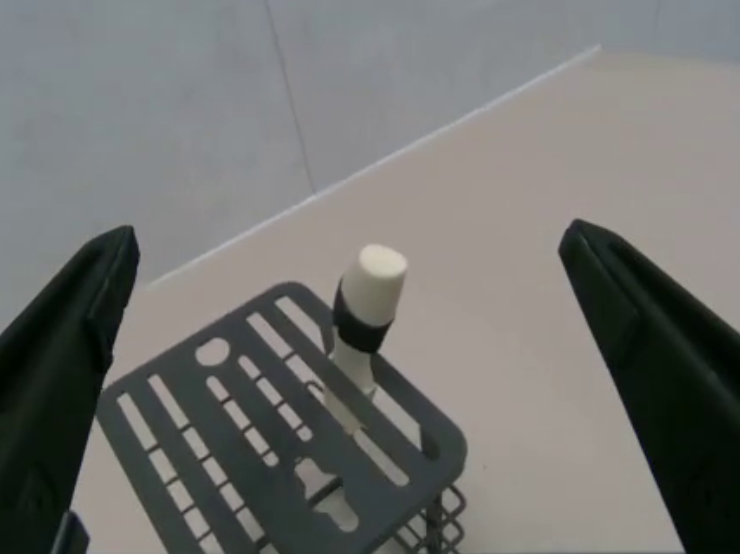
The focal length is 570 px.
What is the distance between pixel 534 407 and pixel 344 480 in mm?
313

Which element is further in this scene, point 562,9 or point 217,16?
point 562,9

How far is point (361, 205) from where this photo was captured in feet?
2.630

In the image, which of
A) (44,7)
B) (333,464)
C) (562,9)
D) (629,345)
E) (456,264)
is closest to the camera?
(629,345)

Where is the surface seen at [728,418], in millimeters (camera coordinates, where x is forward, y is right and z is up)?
(87, 52, -21)

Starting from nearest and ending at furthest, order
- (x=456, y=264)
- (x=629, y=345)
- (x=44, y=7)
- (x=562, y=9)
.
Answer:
(x=629, y=345) < (x=44, y=7) < (x=456, y=264) < (x=562, y=9)

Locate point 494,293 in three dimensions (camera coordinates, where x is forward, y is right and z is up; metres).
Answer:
(0.641, 0.135, -0.019)

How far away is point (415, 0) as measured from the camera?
0.786m

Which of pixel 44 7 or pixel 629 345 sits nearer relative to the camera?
pixel 629 345

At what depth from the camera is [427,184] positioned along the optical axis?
82.5 centimetres

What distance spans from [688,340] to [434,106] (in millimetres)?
831

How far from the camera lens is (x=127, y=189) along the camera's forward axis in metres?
0.620

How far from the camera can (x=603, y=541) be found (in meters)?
0.404

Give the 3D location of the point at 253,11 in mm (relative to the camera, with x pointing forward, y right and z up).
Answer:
(641, -135, 306)

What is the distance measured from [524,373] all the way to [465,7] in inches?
22.78

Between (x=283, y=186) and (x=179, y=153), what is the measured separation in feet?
0.516

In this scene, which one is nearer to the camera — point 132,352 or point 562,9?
point 132,352

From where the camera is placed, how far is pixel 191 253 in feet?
2.313

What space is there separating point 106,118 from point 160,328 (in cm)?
24.1

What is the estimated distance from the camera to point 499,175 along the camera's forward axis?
0.838 m

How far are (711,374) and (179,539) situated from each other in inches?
7.59

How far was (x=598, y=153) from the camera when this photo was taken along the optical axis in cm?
79.9

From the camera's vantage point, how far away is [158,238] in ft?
2.193
